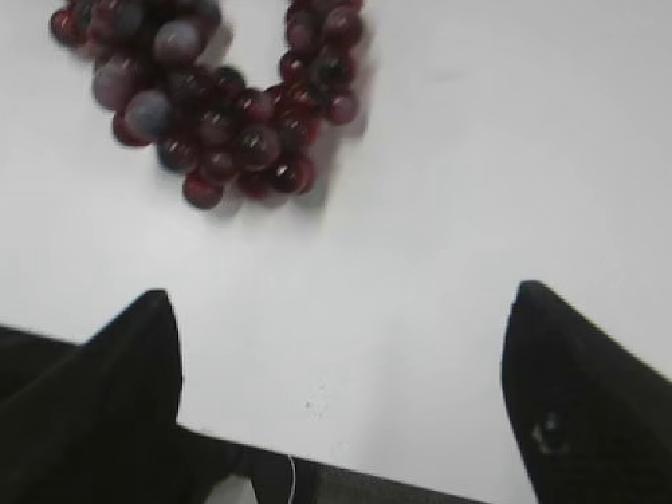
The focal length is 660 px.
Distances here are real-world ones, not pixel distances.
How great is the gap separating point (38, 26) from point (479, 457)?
286mm

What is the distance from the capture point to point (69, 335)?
0.306 metres

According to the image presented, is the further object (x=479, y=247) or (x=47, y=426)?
(x=479, y=247)

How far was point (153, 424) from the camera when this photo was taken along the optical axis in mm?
109

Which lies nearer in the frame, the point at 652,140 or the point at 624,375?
the point at 624,375

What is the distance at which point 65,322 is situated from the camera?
1.006ft

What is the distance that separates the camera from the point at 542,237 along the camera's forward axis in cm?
30.0

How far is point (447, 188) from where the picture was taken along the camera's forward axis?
302 mm

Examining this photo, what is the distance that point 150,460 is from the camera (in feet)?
0.355

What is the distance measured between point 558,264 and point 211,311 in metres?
0.159

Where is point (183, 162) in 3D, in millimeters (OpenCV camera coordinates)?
(-59, -35, 256)

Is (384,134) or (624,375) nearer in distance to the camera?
(624,375)

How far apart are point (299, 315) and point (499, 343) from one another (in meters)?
0.091

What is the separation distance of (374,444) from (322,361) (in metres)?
0.042

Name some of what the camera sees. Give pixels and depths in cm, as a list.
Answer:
- grapes (196, 82): 25.6 cm

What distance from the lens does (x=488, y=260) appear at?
30.0cm

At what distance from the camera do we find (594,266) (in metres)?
0.298

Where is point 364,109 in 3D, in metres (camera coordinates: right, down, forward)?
(0.013, -0.067, 0.306)
